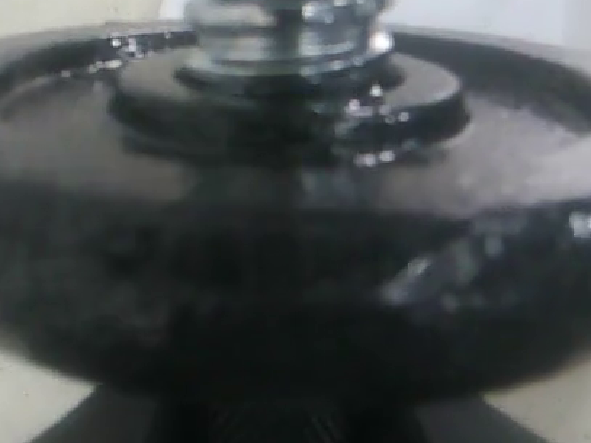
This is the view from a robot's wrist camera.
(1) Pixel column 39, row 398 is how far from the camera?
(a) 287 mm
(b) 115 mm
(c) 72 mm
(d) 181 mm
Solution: a
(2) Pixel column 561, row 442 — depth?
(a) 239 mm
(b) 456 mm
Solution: a
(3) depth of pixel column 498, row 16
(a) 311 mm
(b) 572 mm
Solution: a
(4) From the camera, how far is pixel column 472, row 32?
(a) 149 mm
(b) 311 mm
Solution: b
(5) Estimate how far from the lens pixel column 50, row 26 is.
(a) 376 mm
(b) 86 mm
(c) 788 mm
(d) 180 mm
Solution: a
